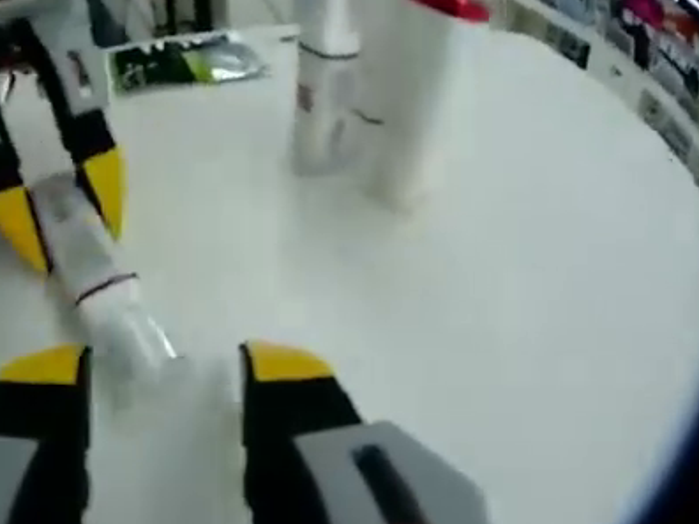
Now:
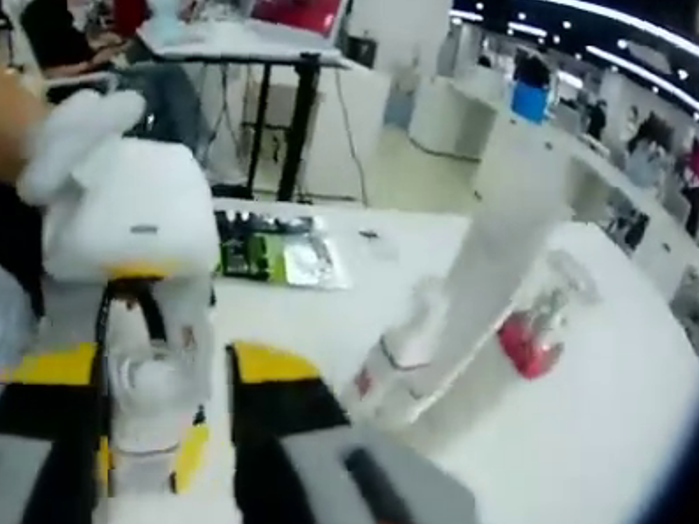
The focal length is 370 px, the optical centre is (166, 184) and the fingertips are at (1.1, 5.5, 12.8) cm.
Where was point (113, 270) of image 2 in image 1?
out of view
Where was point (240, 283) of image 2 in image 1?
[165, 88]
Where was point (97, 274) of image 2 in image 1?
out of view
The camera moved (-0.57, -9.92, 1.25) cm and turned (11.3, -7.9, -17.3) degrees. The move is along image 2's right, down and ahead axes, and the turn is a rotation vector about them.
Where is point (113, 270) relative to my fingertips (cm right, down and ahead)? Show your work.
In image 1: out of view, so can't triangulate
Depth by eye ≈ 13.3 cm
Right of the camera = (x - centre x) × depth / focal length = (113 - 166) × 13.3 / 370 = -1.9 cm
Down from the camera = (y - centre y) × depth / focal length = (270 - 184) × 13.3 / 370 = 3.1 cm
Offset = (right, down, depth) - fingertips = (-1.9, 3.1, 13.3) - (1.1, 5.5, 12.8) = (-3.0, -2.4, 0.5) cm
Between the fingers? no
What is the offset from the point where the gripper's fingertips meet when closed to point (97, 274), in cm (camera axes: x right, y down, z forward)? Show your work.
In image 1: out of view, so can't triangulate
Depth by eye ≈ 13.8 cm
Right of the camera = (x - centre x) × depth / focal length = (97 - 166) × 13.8 / 370 = -2.6 cm
Down from the camera = (y - centre y) × depth / focal length = (274 - 184) × 13.8 / 370 = 3.4 cm
Offset = (right, down, depth) - fingertips = (-2.6, 3.4, 13.8) - (1.1, 5.5, 12.8) = (-3.7, -2.1, 1.0) cm
Between the fingers? no
